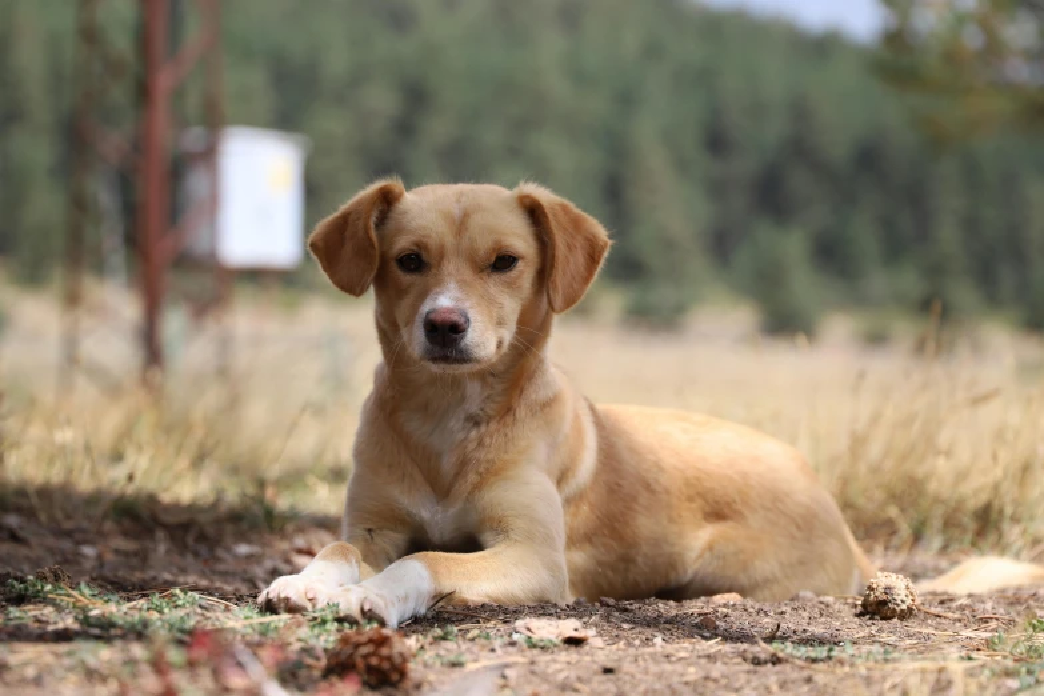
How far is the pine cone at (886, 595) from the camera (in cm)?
364.3
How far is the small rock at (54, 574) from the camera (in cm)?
323.4
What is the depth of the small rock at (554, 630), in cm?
284.0
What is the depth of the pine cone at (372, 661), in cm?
225.2
